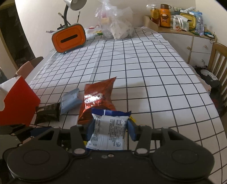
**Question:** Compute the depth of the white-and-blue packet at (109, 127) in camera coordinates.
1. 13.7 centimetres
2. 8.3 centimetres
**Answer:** 1.

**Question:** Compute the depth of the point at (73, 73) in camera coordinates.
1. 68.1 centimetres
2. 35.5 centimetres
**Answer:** 2.

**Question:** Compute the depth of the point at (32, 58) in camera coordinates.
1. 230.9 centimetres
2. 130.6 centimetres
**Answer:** 1.

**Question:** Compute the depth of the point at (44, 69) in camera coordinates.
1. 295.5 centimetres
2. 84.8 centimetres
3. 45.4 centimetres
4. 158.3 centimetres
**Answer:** 3.

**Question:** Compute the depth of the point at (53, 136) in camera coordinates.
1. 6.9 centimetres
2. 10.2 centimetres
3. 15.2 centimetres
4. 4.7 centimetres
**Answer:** 1.

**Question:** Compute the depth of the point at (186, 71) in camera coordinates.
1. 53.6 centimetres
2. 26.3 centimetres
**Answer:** 2.

